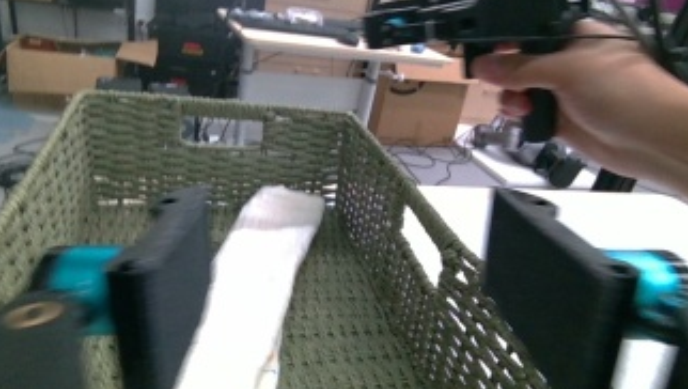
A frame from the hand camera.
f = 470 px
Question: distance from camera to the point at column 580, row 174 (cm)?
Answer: I'd estimate 254.2 cm.

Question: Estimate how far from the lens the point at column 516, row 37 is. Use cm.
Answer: 28.2 cm or so.

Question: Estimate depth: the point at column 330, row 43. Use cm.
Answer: Close to 163.5 cm.

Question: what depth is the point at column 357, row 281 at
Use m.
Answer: Depth: 0.416 m.

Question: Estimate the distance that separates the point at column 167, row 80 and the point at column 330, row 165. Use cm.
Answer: Estimated: 254.2 cm.

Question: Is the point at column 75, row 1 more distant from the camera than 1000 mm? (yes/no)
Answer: Yes

